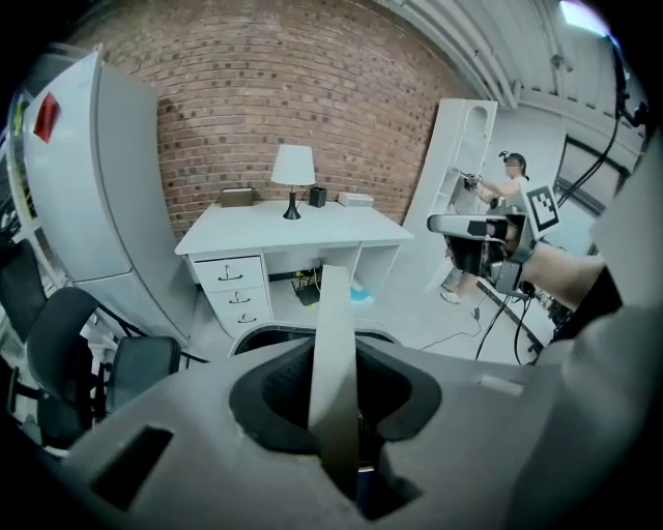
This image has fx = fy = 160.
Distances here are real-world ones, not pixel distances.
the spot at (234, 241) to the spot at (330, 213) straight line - 60 centimetres
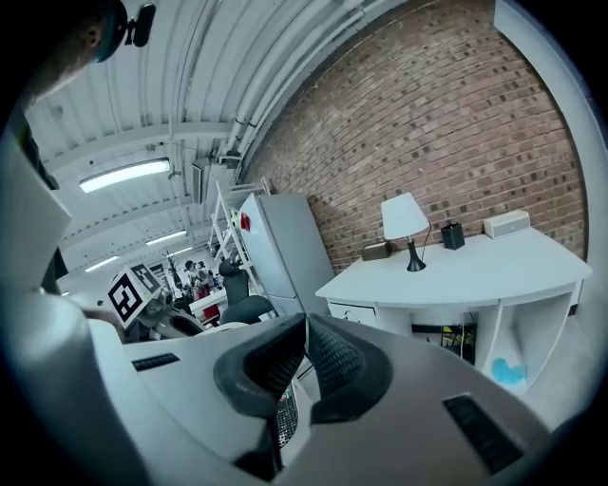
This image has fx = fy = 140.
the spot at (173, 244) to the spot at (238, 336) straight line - 579 centimetres
